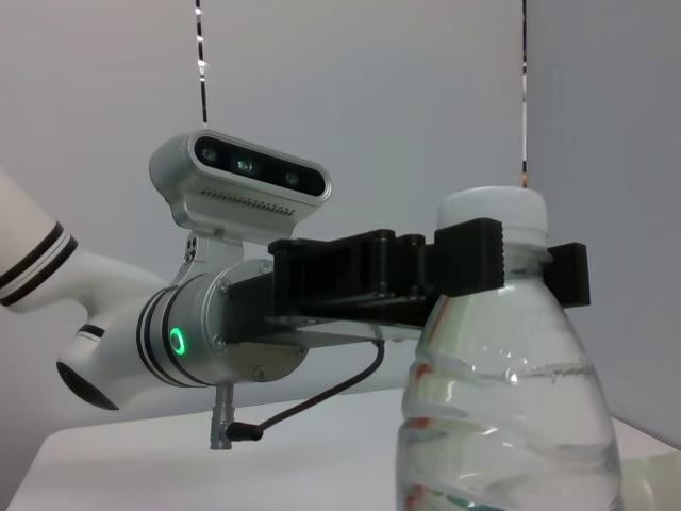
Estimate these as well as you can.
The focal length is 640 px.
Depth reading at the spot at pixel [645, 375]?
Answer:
658 mm
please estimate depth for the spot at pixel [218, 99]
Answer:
750 mm
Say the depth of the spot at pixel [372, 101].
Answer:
788 mm
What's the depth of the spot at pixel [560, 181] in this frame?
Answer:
768 mm
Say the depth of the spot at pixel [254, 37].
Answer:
752 mm
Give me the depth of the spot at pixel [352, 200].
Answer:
796 mm
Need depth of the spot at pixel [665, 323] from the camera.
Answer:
627 mm
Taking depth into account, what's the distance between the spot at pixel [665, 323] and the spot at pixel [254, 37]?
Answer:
537 mm
